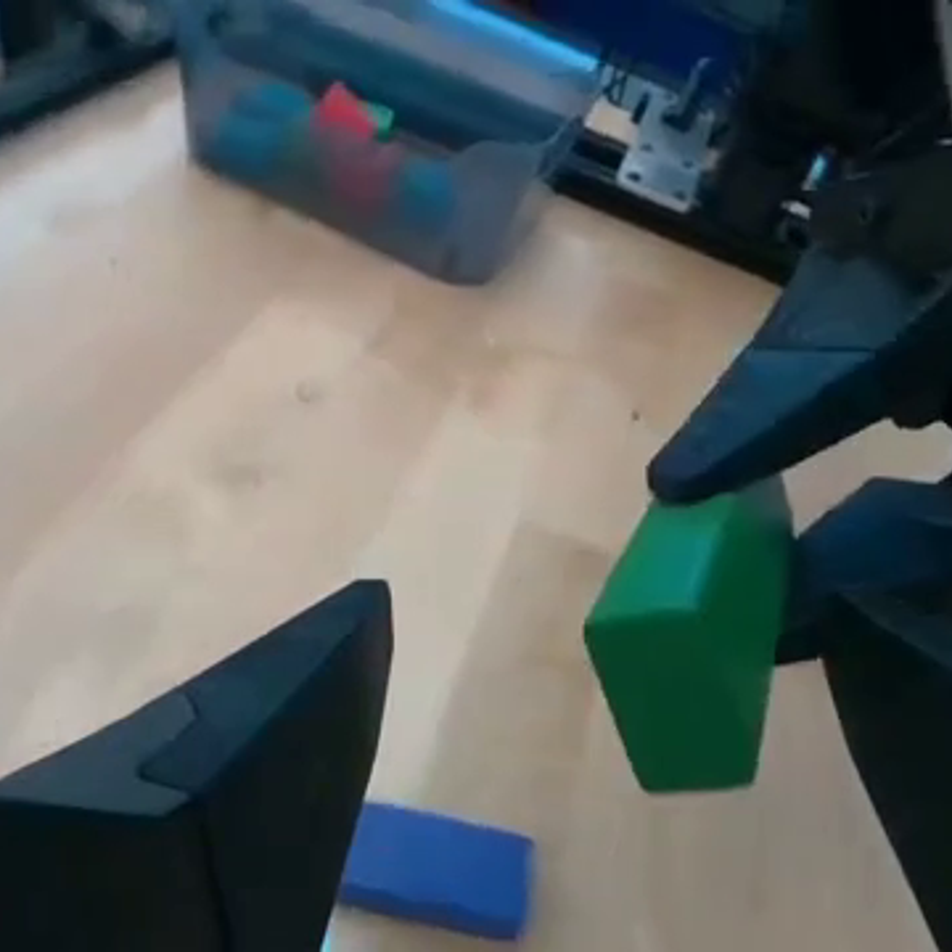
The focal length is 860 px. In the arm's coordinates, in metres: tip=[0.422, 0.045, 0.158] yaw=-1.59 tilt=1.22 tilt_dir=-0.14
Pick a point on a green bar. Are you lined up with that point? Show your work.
Green bar: at (688, 643)
Where the gripper would land if lowered straight down: (607, 634)
Error right in the picture: about 0.007 m
Error up in the picture: about -0.007 m
Picture right, in the arm's axes = (cos(yaw), sin(yaw)) = (cos(-1.59), sin(-1.59)) = (-0.019, -1.000)
Picture up, in the arm's axes = (-sin(yaw), cos(yaw)) = (1.000, -0.019)
Move = error right * picture right + error up * picture up = 0.007 * (-0.019, -1.000) + (-0.007) * (1.000, -0.019) = (-0.007, -0.007) m
New position = tip + move = (0.422, 0.045) + (-0.007, -0.007) = (0.415, 0.038) m
Distance to move = sqrt((-0.007)^2 + (-0.007)^2) = 0.010 m
Lined up (within 0.02 m)? 0.010 < 0.02, so yes
